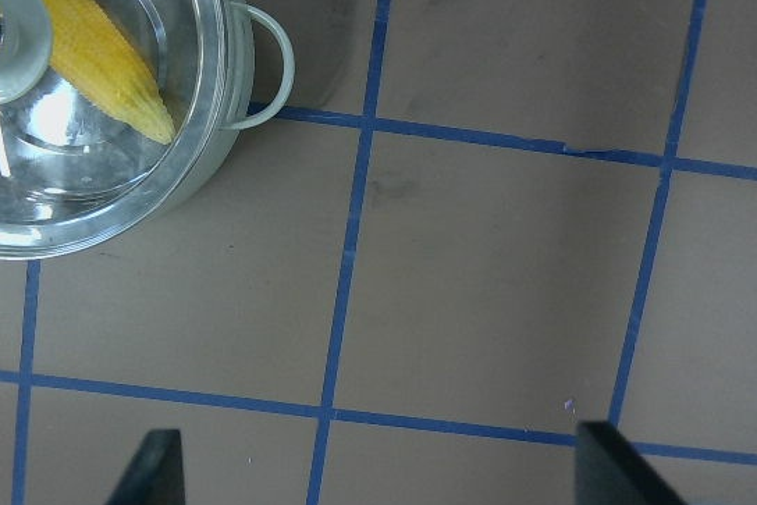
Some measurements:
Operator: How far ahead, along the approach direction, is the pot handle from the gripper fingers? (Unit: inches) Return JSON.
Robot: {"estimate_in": 8.6}
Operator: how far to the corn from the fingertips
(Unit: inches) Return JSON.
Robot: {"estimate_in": 12.4}
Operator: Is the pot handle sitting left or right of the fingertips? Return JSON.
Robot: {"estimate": "left"}
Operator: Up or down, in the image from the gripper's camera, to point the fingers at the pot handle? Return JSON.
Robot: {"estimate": "up"}
